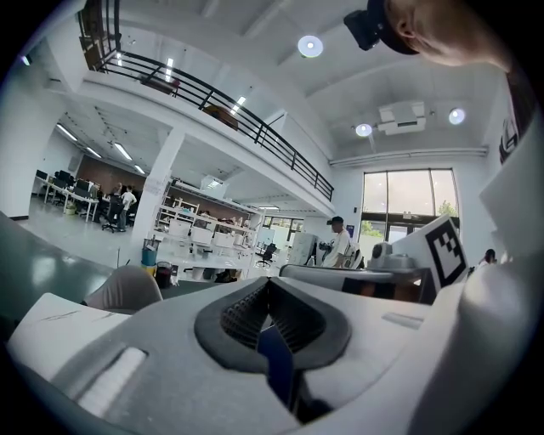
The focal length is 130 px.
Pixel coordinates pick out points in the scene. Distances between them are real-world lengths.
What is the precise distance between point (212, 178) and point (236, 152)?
0.679m

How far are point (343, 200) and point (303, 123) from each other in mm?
3238

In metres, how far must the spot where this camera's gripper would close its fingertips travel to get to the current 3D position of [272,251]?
6.127

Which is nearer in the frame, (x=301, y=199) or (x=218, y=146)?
(x=218, y=146)

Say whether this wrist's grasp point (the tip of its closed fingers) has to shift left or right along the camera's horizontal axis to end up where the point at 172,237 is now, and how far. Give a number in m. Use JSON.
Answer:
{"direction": "left", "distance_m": 1.530}

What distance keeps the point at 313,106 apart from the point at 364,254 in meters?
5.536

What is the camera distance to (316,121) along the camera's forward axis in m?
4.042

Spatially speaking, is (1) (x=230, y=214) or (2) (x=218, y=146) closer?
(2) (x=218, y=146)

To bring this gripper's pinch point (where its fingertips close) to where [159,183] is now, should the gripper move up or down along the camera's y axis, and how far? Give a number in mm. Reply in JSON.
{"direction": "up", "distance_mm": 516}

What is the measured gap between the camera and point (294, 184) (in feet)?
10.714

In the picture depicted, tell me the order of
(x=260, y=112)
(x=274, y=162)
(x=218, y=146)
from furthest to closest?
(x=260, y=112) → (x=274, y=162) → (x=218, y=146)

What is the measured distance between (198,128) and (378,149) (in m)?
5.884

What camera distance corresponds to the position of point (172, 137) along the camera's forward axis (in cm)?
152.4

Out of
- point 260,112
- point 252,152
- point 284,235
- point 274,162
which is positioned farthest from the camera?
point 284,235

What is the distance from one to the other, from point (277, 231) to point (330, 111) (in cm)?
594.2

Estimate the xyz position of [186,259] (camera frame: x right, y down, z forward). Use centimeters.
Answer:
(-150.0, 79.4, 202.3)

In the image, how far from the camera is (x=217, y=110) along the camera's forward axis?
2.159 m

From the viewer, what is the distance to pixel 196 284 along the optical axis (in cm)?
189.3

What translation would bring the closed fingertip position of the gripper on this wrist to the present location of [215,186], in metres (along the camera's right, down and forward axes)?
(-0.959, -0.569, 2.020)

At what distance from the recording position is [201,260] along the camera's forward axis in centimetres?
219.9

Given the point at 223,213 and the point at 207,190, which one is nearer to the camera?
the point at 207,190

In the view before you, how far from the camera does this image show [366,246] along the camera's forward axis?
3.830 metres

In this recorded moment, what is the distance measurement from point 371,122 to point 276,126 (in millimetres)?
3476

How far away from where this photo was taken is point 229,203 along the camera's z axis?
2.295 m

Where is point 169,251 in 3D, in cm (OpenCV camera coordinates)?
(-191.5, 69.4, 205.1)

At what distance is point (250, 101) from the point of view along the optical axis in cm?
388.6

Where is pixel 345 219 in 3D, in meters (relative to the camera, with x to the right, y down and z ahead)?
(2.855, 0.146, 4.434)
